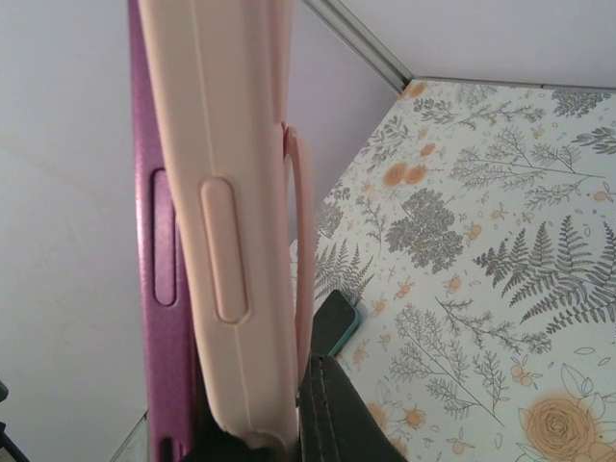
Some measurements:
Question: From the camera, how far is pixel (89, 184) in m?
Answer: Approximately 0.611 m.

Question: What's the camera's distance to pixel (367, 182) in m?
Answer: I'd estimate 0.624 m.

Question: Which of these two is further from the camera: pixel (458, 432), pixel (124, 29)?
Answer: Pixel (124, 29), I'd say.

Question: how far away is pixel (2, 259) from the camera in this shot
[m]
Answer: About 0.606 m from the camera.

